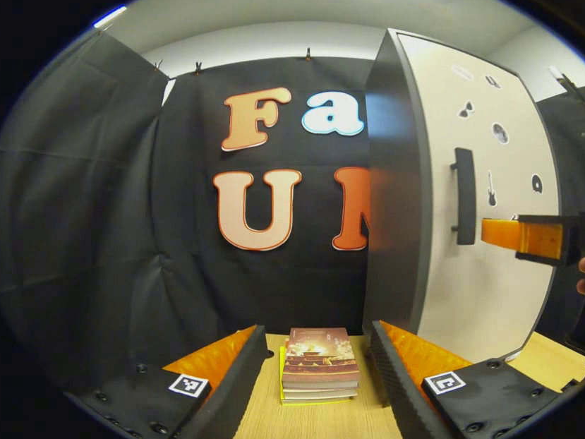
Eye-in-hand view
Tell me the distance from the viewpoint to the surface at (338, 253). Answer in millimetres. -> 778 mm
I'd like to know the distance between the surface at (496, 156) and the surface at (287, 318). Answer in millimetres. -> 879 mm
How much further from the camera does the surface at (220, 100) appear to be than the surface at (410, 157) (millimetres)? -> 529 mm
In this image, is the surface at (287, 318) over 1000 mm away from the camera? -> No
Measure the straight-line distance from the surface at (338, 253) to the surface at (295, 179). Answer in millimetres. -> 332 mm
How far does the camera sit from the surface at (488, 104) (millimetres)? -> 255 mm
